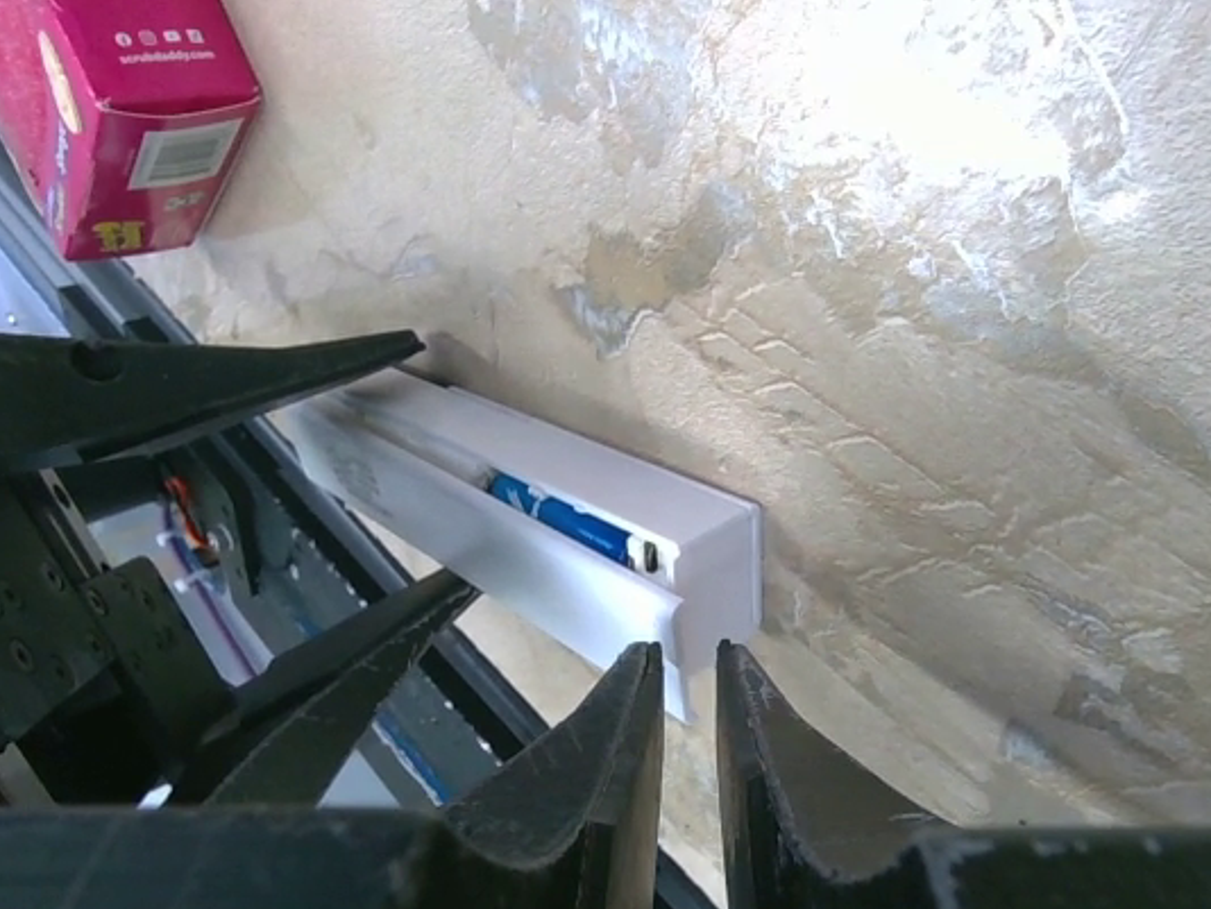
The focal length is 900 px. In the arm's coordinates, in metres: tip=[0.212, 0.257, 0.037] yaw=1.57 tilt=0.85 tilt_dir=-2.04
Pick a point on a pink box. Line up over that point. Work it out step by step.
Pink box: at (123, 98)
Going straight down, the gripper lands at: (796, 594)
Gap right in the picture ≈ -0.184 m
Gap up in the picture ≈ 0.078 m
Picture right, in the arm's axes = (cos(yaw), sin(yaw)) = (cos(1.57), sin(1.57)) = (0.001, 1.000)
Picture up, in the arm's axes = (-sin(yaw), cos(yaw)) = (-1.000, 0.001)
Move = gap right × picture right + gap up × picture up = -0.184 × (0.001, 1.000) + 0.078 × (-1.000, 0.001) = (-0.078, -0.184) m
New position = tip + move = (0.212, 0.257) + (-0.078, -0.184) = (0.134, 0.073) m
Distance to move = √((-0.078)² + (-0.184)²) = 0.200 m
Lined up to begin with (within 0.02 m)? 0.200 ≥ 0.02, so no
